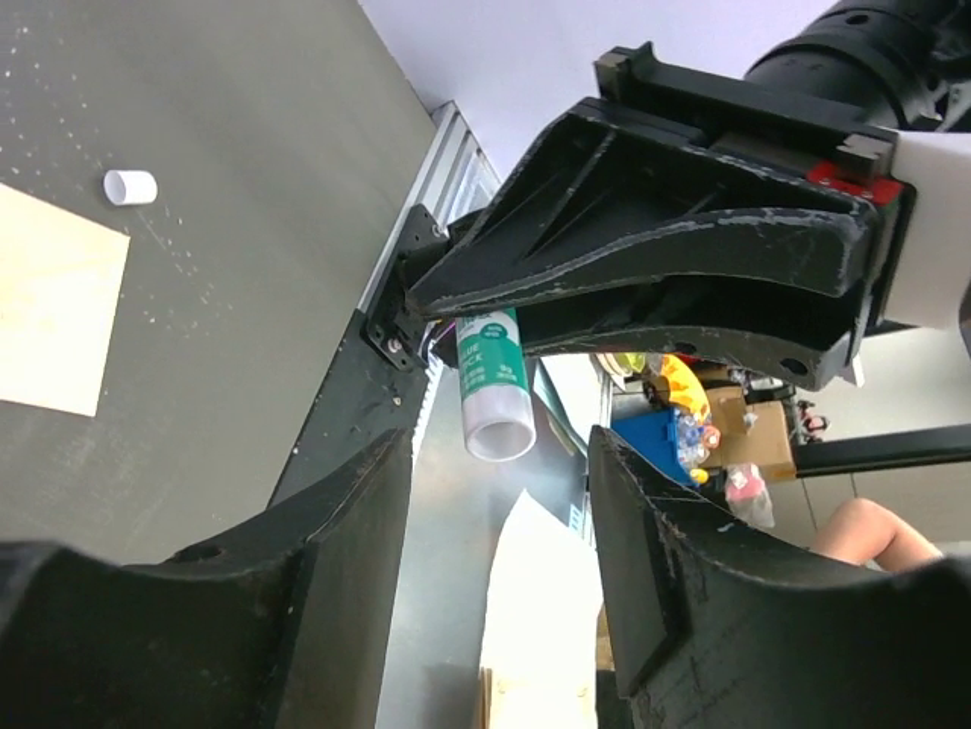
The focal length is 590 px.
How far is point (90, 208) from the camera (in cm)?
34.6
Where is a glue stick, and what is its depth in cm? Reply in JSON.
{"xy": [496, 403], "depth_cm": 15.5}
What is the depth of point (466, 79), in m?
0.763
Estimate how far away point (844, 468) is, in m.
4.113
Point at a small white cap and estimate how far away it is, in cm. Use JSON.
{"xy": [126, 186], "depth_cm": 35.0}
